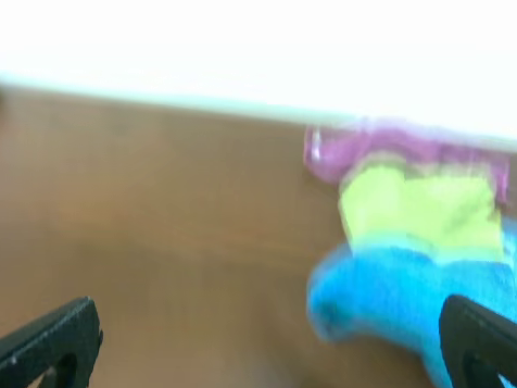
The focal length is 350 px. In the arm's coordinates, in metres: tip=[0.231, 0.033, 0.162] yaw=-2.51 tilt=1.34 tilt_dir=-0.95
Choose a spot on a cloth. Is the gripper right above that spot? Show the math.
Cloth: pixel (379, 288)
Going straight down, the gripper lands: below the image
Offset right in the image ~ 0.090 m
Offset up in the image ~ 0.106 m
Image right, in the arm's axes = (cos(yaw), sin(yaw)) = (cos(-2.51), sin(-2.51)) = (-0.807, -0.590)
Image up, in the arm's axes = (-sin(yaw), cos(yaw)) = (0.590, -0.807)
Move = offset right * image right + offset up * image up = 0.090 * (-0.807, -0.590) + 0.106 * (0.590, -0.807) = (-0.010, -0.139) m
Target = tip + move = (0.231, 0.033) + (-0.010, -0.139) = (0.221, -0.106) m
Distance to move = sqrt((-0.010)**2 + (-0.139)**2) = 0.139 m
Lined up (within 0.02 m)? 0.139 >= 0.02, so no
